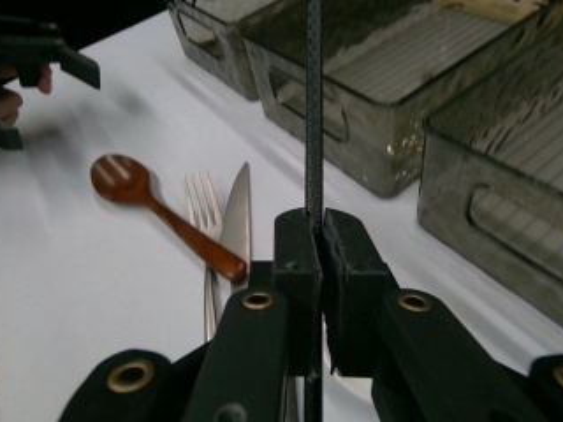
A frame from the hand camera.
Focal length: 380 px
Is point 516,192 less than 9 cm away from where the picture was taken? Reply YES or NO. NO.
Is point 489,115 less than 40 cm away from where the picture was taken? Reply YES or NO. YES.
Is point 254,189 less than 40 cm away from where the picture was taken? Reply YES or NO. YES.
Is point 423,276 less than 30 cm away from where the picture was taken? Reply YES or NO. YES.
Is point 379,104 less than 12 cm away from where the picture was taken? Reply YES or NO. NO.
